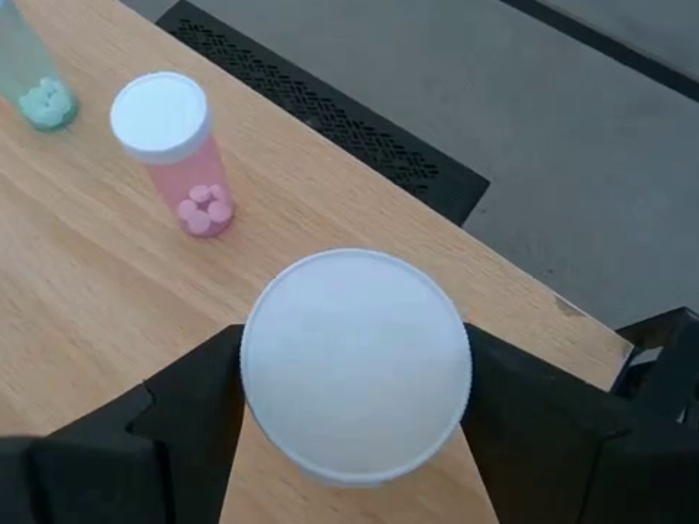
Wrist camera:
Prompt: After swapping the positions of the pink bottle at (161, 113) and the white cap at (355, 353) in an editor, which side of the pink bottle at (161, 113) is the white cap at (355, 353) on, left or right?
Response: left

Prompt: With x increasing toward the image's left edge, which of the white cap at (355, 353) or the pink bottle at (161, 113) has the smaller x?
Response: the white cap

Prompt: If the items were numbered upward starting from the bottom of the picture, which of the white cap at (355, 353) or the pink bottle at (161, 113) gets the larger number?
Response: the pink bottle

